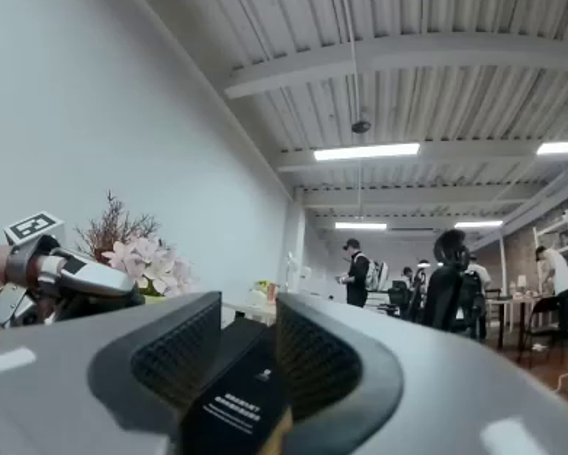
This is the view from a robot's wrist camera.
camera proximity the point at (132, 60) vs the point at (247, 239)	the point at (132, 60)
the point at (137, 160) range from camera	1.33 meters
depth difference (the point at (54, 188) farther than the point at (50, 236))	0.66 meters
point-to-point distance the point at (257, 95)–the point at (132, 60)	1.56 meters
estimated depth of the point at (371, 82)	2.01 meters
